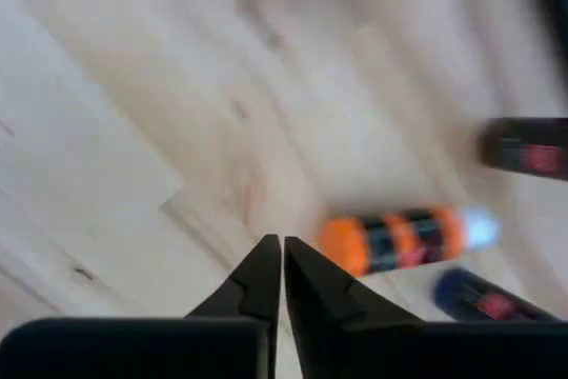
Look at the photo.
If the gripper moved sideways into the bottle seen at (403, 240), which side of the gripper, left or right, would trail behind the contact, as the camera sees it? left
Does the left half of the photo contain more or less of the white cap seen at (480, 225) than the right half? less
